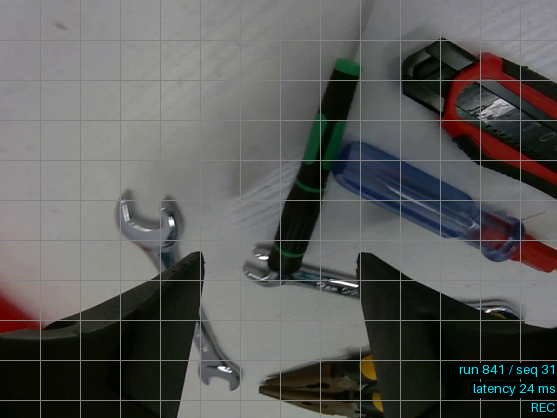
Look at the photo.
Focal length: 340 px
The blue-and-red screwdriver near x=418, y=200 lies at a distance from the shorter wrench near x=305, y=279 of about 8 centimetres.
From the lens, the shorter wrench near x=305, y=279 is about 19 centimetres away.
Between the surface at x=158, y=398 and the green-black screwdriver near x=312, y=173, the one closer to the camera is the surface at x=158, y=398.
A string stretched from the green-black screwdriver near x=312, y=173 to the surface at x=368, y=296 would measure 5 centimetres.
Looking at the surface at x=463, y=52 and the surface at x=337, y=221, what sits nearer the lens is the surface at x=463, y=52.
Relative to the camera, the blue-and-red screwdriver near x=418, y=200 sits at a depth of 14 centimetres.
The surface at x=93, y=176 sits 18 centimetres from the camera.
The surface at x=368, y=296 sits 13 centimetres from the camera.
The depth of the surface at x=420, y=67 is 12 centimetres.
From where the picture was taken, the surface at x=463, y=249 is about 16 centimetres away.
